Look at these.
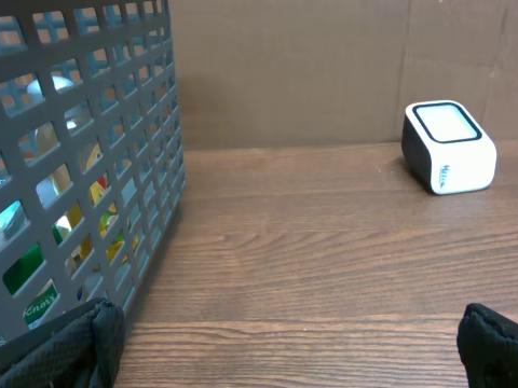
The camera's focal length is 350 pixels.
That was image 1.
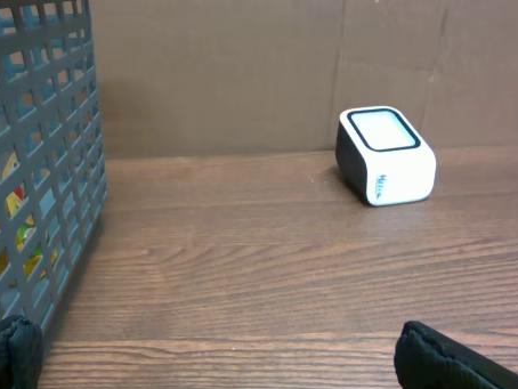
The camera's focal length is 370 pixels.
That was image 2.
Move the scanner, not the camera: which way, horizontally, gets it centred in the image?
Left
